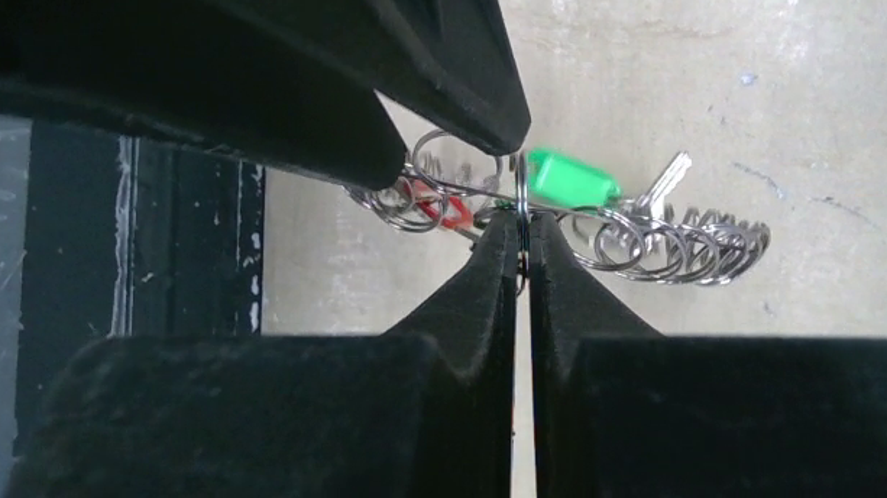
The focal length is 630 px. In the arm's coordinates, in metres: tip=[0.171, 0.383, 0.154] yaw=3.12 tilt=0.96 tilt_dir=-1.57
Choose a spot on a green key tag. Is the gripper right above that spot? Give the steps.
Green key tag: pixel (567, 183)
Spot straight below the gripper: (538, 214)
Error right in the image ≈ 0.014 m
Error up in the image ≈ 0.014 m
Image right, in the arm's axes = (cos(yaw), sin(yaw)) = (cos(3.12), sin(3.12)) = (-1.000, 0.022)
Image up, in the arm's axes = (-sin(yaw), cos(yaw)) = (-0.022, -1.000)
Move = error right · image right + error up · image up = 0.014 · (-1.000, 0.022) + 0.014 · (-0.022, -1.000) = (-0.014, -0.014) m
New position = tip + move = (0.171, 0.383) + (-0.014, -0.014) = (0.157, 0.369) m
Length of the move = √((-0.014)² + (-0.014)²) = 0.01980 m
Lined up (within 0.02 m)? 0.01980 < 0.02, so yes
